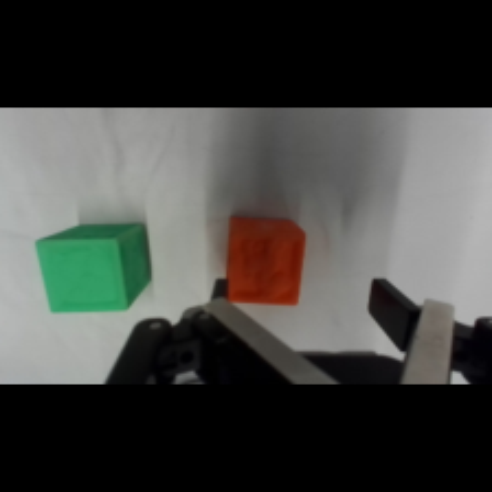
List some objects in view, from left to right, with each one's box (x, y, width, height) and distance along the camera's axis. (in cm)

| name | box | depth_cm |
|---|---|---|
| green cube | [37, 224, 115, 88] | 18.1 |
| red cube | [228, 217, 77, 88] | 17.7 |

